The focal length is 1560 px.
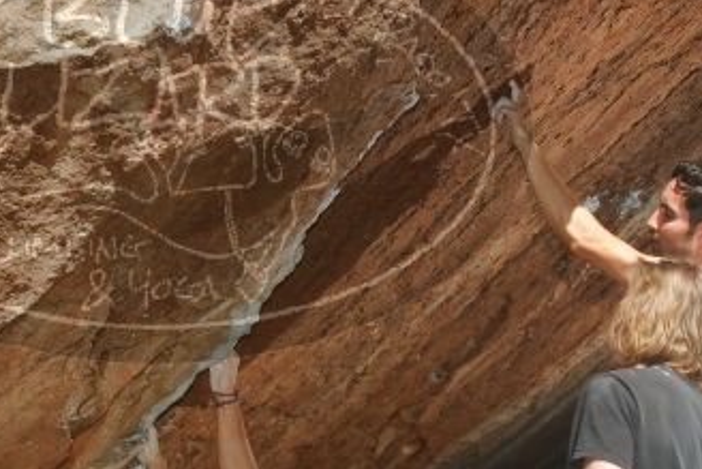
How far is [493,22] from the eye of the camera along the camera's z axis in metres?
2.86

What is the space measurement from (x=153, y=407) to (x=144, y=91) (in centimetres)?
96

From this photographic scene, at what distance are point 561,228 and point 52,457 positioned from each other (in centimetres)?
116

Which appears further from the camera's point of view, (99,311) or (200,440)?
(200,440)

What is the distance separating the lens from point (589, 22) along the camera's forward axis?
3.17 meters

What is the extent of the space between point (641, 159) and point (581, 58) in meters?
0.76

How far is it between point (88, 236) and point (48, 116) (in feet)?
0.77

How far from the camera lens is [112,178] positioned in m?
2.45

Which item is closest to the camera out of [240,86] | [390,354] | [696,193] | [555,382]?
[240,86]

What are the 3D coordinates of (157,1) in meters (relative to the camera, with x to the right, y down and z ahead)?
(-0.29, -0.35, 2.34)

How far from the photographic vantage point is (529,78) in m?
3.13

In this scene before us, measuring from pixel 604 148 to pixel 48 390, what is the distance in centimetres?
158

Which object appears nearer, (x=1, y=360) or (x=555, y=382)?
(x=1, y=360)

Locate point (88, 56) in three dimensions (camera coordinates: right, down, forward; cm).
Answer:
(-39, -27, 231)

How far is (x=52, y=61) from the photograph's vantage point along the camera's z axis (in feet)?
7.52

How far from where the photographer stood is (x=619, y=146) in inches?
149

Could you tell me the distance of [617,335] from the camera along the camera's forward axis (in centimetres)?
275

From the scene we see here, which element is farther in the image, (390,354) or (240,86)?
(390,354)

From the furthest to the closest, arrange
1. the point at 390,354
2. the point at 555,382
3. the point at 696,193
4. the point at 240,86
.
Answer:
the point at 555,382 > the point at 390,354 > the point at 696,193 > the point at 240,86

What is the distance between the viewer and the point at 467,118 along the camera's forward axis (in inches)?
120

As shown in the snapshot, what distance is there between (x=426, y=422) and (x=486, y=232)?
88 centimetres

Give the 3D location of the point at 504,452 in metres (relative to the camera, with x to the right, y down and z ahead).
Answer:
(0.50, 0.72, 5.20)

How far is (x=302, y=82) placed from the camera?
8.37ft
